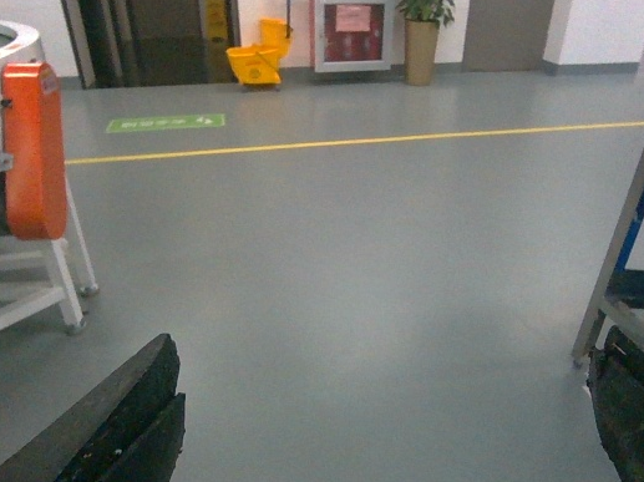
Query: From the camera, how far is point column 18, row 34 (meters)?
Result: 1.552 meters, roughly.
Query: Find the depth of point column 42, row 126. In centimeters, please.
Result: Depth: 123.6 centimeters.
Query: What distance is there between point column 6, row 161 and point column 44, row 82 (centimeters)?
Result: About 21.0 centimeters apart.
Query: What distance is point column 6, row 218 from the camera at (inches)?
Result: Close to 48.4 inches.
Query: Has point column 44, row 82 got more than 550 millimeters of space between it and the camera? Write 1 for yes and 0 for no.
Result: 1
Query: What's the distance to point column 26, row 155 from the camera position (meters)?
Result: I'd say 1.220 meters.
